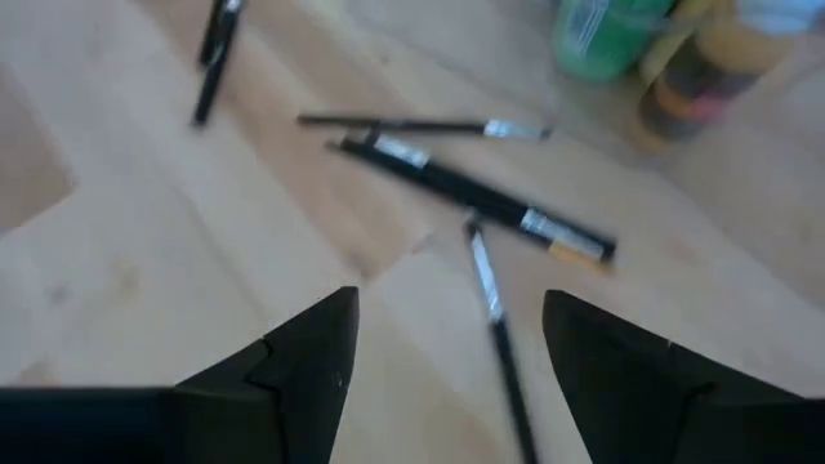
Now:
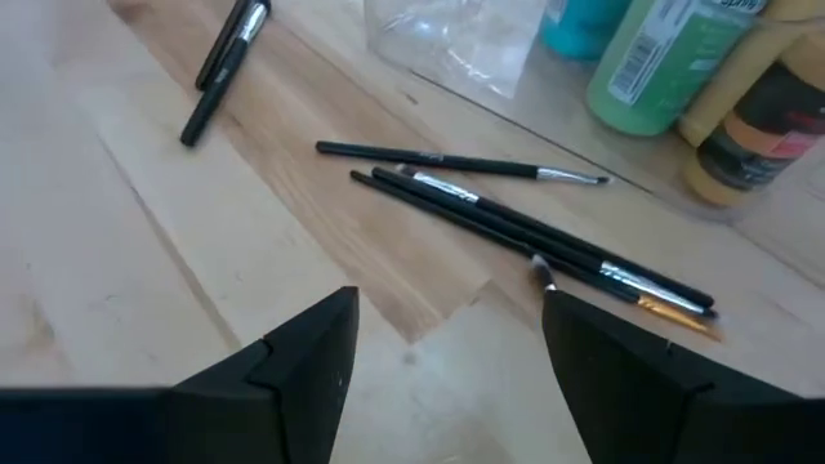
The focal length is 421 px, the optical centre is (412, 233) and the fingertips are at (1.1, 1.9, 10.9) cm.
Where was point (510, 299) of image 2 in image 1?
[445, 247]
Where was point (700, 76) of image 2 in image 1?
[643, 31]
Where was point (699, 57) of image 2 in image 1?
[635, 17]
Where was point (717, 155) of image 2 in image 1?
[648, 108]
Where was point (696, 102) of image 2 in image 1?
[650, 48]
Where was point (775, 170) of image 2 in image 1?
[693, 126]
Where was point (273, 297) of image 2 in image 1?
[269, 251]
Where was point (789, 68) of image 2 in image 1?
[697, 47]
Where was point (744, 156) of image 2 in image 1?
[666, 113]
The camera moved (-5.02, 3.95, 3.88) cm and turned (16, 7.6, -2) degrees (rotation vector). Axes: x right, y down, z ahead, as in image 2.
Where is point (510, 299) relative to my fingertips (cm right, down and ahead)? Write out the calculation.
Same point in image 1: (445, 247)
Lens distortion: small
Corrected for the turn = (445, 247) rotated by (-16, -7.6, 2) degrees = (386, 369)
Disparity in x = 386 − 510 = -124 px
Pixels from centre = 386 − 412 = -26 px
Depth = (focal length × move right − pixels from centre × move ahead) / disparity = (421 × (-5.02) − (-26) × 3.88) / (-124) = (-2113.42 − (-100.88)) / (-124) = -2012.54 / (-124) = 16.2 cm
Right of the camera = (x − centre x) × depth / focal length = (510 − 412) × 16.2 / 421 = 3.8 cm
Down from the camera = (y − centre y) × depth / focal length = (299 − 233) × 16.2 / 421 = 2.5 cm
From the fingertips = (right, down, depth) − fingertips = (3.8, 2.5, 16.2) − (1.1, 1.9, 10.9) = (2.7, 0.6, 5.3) cm
Between the fingers? no
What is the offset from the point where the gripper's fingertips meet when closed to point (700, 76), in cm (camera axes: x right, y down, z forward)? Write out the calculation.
Same point in image 1: (643, 31)
Lens distortion: small
Corrected for the turn = (643, 31) rotated by (-16, -7.6, 2) degrees = (564, 175)
Disparity in x = 564 − 700 = -136 px
Pixels from centre = 564 − 412 = 152 px
Depth = (focal length × move right − pixels from centre × move ahead) / disparity = (421 × (-5.02) − 152 × 3.88) / (-136) = (-2113.42 − 589.76) / (-136) = -2703.18 / (-136) = 19.9 cm
Right of the camera ≈ 13.8 cm
Down from the camera ≈ -7.5 cm
From the fingertips = (right, down, depth) − fingertips = (13.8, -7.5, 19.9) − (1.1, 1.9, 10.9) = (12.7, -9.4, 9.0) cm
Between the fingers? no
